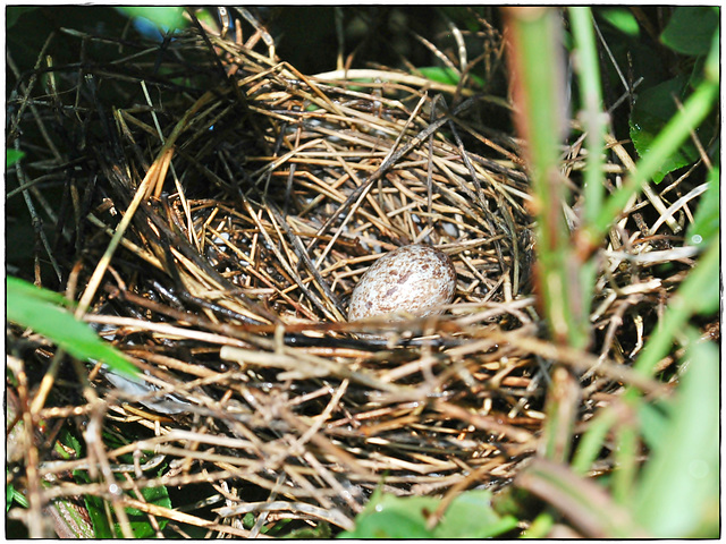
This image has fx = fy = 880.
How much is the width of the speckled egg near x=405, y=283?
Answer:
~1.5 centimetres.
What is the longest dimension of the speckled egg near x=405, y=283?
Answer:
~2.3 centimetres.
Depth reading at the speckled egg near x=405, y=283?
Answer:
~18.6 centimetres.
